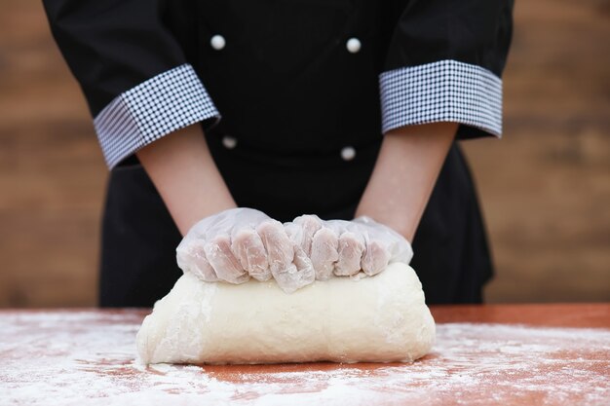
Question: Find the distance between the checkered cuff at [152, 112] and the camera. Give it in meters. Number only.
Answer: 0.964

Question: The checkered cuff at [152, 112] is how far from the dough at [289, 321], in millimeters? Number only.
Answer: 201

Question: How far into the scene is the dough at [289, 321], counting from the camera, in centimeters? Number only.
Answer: 88.2

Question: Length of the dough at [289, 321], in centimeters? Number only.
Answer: 20.3

